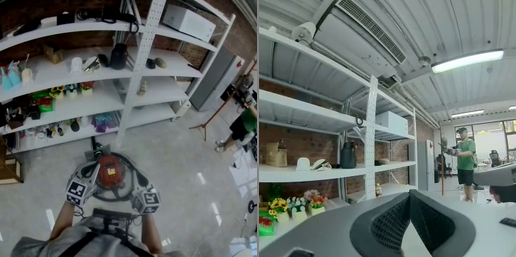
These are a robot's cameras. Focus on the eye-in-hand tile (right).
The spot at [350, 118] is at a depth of 0.84m.
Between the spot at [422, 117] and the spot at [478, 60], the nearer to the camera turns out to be the spot at [478, 60].
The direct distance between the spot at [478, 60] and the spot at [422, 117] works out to 2.64m.
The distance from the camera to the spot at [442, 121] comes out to 5.06m.
